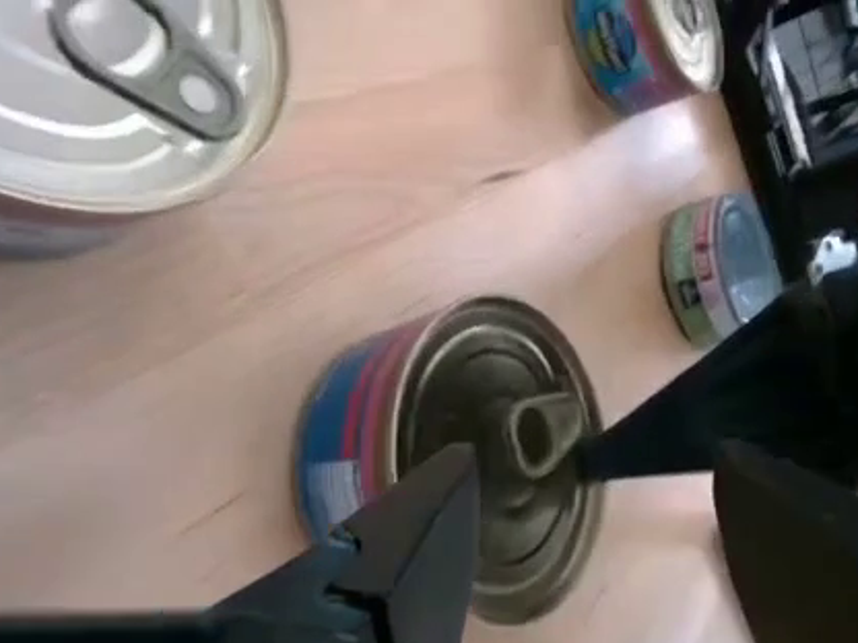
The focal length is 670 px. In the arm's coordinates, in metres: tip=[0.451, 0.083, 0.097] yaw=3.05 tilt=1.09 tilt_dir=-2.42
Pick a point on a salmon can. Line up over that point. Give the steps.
Salmon can: pixel (646, 38)
Going straight down, the gripper lands at: (249, 518)
Offset right in the image: about 0.131 m
Offset up in the image: about 0.224 m
Image right, in the arm's axes = (cos(yaw), sin(yaw)) = (cos(3.05), sin(3.05)) = (-0.996, 0.091)
Image up, in the arm's axes = (-sin(yaw), cos(yaw)) = (-0.091, -0.996)
Move = offset right * image right + offset up * image up = 0.131 * (-0.996, 0.091) + 0.224 * (-0.091, -0.996) = (-0.151, -0.211) m
Target = tip + move = (0.451, 0.083) + (-0.151, -0.211) = (0.300, -0.128) m
Distance to move = sqrt((-0.151)^2 + (-0.211)^2) = 0.259 m
Lined up before the move (within 0.02 m)? 0.259 >= 0.02, so no
